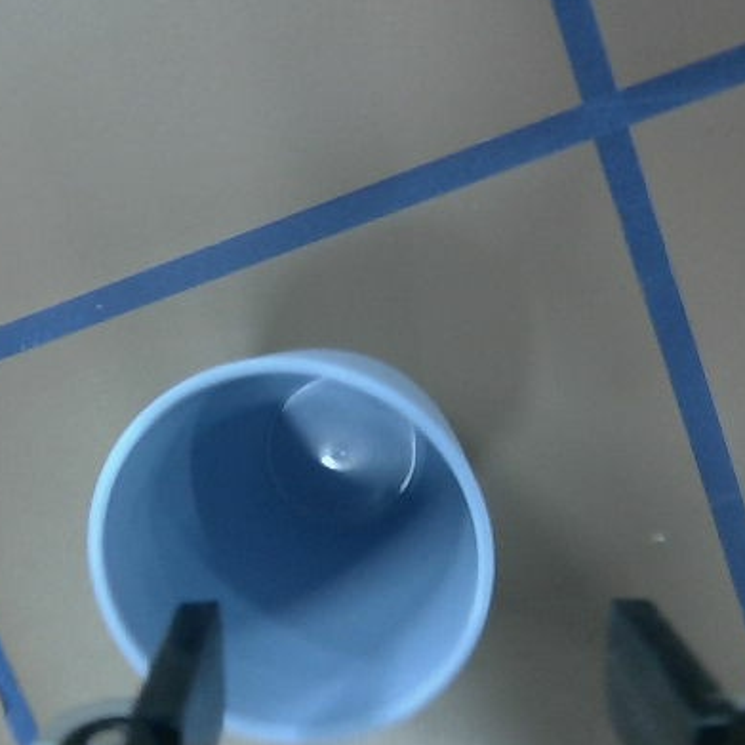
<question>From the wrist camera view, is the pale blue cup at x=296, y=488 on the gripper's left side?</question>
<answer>Yes</answer>
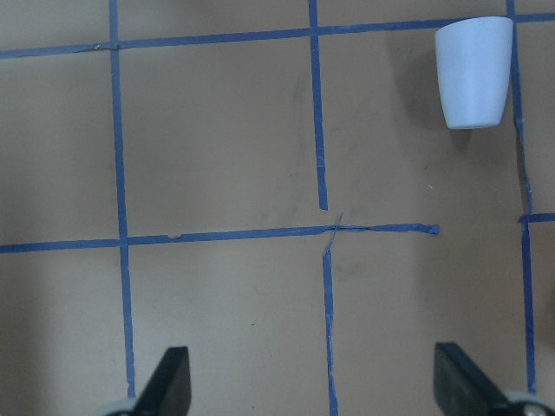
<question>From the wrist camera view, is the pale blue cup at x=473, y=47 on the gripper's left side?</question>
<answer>No</answer>
